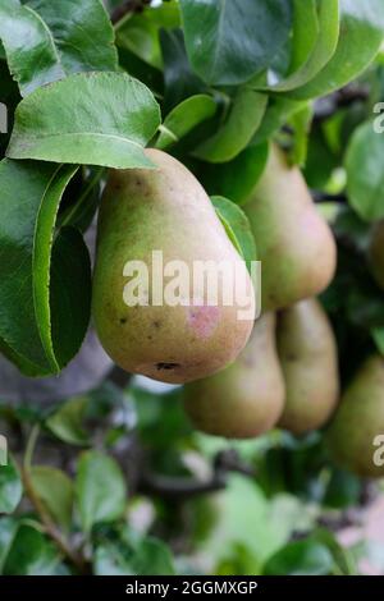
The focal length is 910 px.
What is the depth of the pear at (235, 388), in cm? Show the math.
Endpoints: (262, 314), (262, 434)
Real size ≈ 10.4 cm
Size in pixels = 434 - 314 = 120 px
Distance = focal length × real size / size in pixels = 910 × 10.4 / 120 = 78.9 cm
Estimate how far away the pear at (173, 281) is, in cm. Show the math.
Endpoints: (164, 152), (165, 383)
Real size ≈ 11.6 cm
Size in pixels = √((165 - 164)² + (383 - 152)²) = 231 px
Distance = focal length × real size / size in pixels = 910 × 11.6 / 231 = 45.7 cm
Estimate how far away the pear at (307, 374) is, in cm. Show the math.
Endpoints: (306, 299), (308, 432)
Real size ≈ 12.5 cm
Size in pixels = √((308 - 306)² + (432 - 299)²) = 133 px
Distance = focal length × real size / size in pixels = 910 × 12.5 / 133 = 85.5 cm
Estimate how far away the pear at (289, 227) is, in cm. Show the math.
Endpoints: (272, 144), (302, 300)
Real size ≈ 12.4 cm
Size in pixels = √((302 - 272)² + (300 - 144)²) = 159 px
Distance = focal length × real size / size in pixels = 910 × 12.4 / 159 = 71.0 cm
